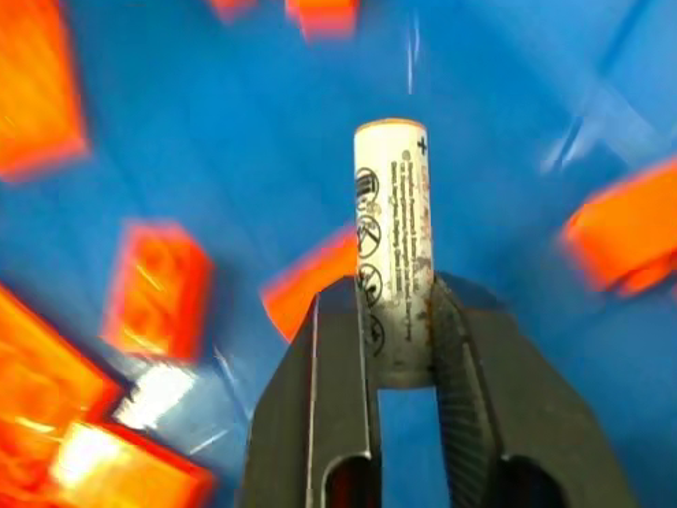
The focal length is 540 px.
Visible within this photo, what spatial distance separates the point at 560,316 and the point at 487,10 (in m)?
0.12

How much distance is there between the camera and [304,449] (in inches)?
2.41

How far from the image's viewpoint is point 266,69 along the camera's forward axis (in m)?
0.20

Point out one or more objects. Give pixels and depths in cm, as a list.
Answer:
- battery [390, 241]: 10.0 cm

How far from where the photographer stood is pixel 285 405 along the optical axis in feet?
0.22

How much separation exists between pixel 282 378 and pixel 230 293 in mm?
95

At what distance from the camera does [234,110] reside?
193mm

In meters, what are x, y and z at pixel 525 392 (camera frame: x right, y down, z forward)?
(0.023, 0.017, 0.067)

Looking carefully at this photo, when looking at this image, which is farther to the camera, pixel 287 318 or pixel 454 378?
pixel 287 318

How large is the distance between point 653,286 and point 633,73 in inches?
2.83

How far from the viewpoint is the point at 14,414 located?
14.1cm

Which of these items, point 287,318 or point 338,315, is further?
point 287,318

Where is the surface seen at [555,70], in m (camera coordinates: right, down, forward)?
(0.073, -0.062, 0.184)

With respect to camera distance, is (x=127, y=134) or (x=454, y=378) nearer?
(x=454, y=378)

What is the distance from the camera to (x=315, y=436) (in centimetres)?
6.2

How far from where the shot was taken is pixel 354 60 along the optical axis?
198mm

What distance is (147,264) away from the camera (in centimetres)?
15.1

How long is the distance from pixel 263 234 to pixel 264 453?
0.375 ft
